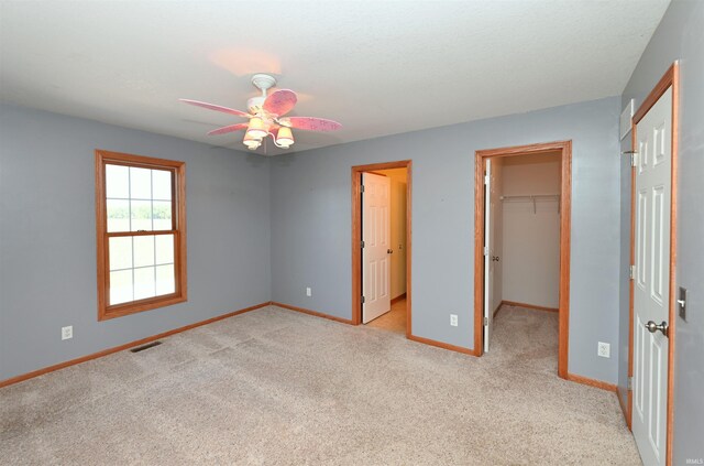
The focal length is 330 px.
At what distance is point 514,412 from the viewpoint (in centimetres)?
239

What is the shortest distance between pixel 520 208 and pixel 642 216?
3.50 m

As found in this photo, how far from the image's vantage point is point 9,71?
218cm

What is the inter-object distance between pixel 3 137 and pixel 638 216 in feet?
15.7

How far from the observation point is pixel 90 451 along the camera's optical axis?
202 centimetres

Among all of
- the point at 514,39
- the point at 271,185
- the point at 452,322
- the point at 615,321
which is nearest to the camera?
the point at 514,39

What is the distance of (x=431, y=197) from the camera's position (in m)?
3.61

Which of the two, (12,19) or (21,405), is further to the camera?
(21,405)

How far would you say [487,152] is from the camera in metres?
3.25

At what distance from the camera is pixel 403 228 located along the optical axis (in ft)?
18.3

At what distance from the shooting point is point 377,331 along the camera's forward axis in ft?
13.6

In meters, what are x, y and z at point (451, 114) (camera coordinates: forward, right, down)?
(3.10, 0.93, -1.11)

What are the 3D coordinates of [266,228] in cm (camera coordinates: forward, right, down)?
(519, -134, -7)

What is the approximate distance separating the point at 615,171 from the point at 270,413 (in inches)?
128

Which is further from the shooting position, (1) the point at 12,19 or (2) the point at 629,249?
(2) the point at 629,249

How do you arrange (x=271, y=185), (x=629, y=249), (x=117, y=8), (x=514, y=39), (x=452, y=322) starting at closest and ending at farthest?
1. (x=117, y=8)
2. (x=514, y=39)
3. (x=629, y=249)
4. (x=452, y=322)
5. (x=271, y=185)

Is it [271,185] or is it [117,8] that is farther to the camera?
[271,185]

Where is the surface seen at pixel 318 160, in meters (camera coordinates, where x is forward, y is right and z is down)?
(4.60, -0.47, -1.01)

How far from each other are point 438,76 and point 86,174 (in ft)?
11.2

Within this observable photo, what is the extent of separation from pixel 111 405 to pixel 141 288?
1605mm

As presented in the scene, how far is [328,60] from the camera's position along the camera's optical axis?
6.64 feet

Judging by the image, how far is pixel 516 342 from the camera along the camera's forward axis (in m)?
3.72

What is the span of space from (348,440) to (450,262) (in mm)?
2028
